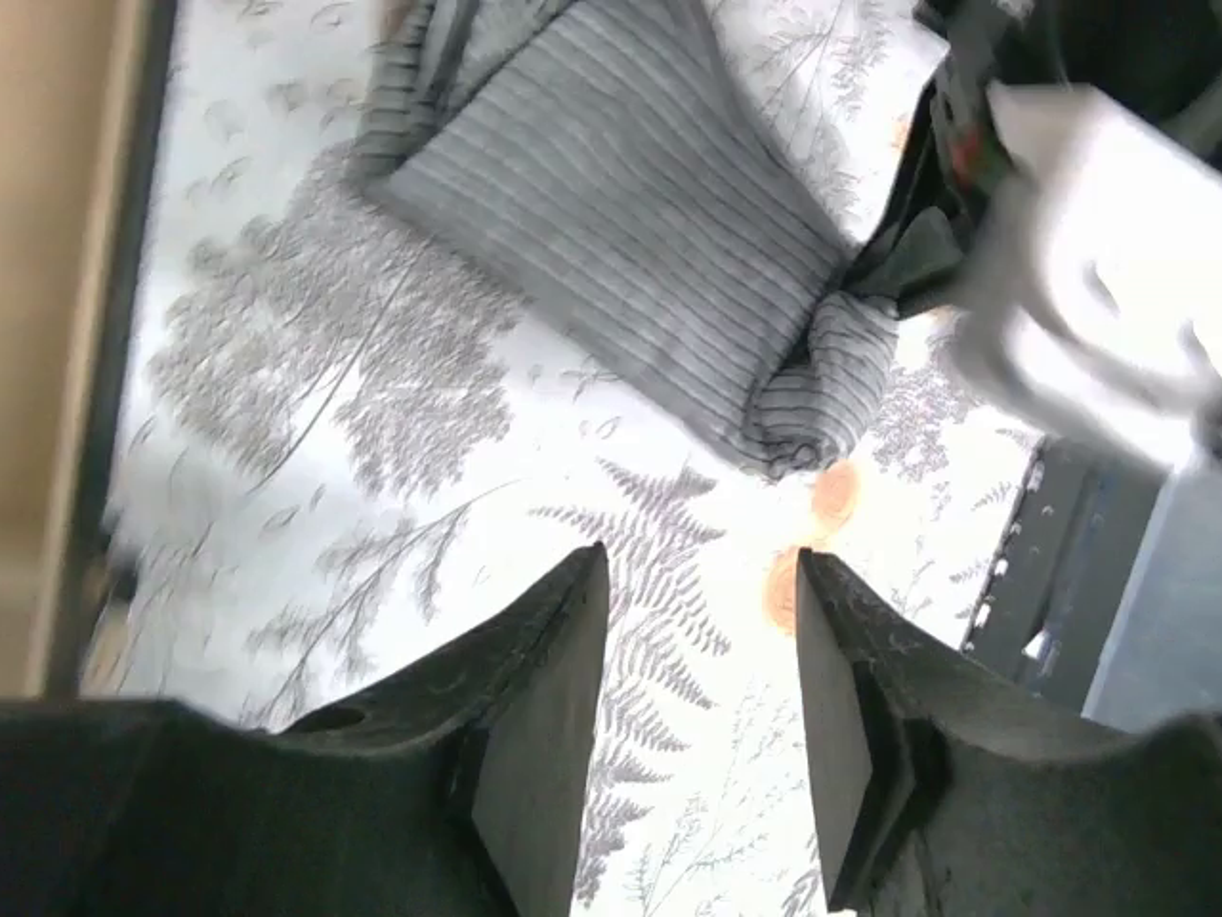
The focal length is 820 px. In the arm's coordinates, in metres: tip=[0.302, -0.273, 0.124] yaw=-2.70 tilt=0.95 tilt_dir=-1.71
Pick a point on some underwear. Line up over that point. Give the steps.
Underwear: pixel (613, 211)
Where the gripper would land: (468, 490)
Offset right in the image ≈ 0.048 m
Offset up in the image ≈ 0.085 m
Image right, in the arm's axes = (cos(yaw), sin(yaw)) = (cos(-2.70), sin(-2.70)) = (-0.904, -0.427)
Image up, in the arm's axes = (-sin(yaw), cos(yaw)) = (0.427, -0.904)
Move = offset right * image right + offset up * image up = 0.048 * (-0.904, -0.427) + 0.085 * (0.427, -0.904) = (-0.007, -0.097) m
Goal = tip + move = (0.302, -0.273) + (-0.007, -0.097) = (0.295, -0.370) m
Length of the move = sqrt((-0.007)^2 + (-0.097)^2) = 0.097 m
Lined up already (within 0.02 m)? 0.097 >= 0.02, so no
